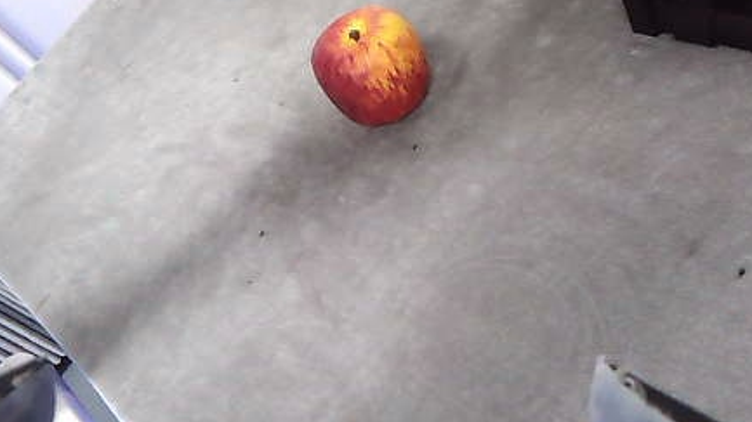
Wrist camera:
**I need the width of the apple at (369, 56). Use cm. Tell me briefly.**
The real width of the apple at (369, 56) is roughly 6.7 cm.

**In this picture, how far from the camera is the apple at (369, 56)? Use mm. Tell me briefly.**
Measured from the camera, the apple at (369, 56) is 485 mm away.

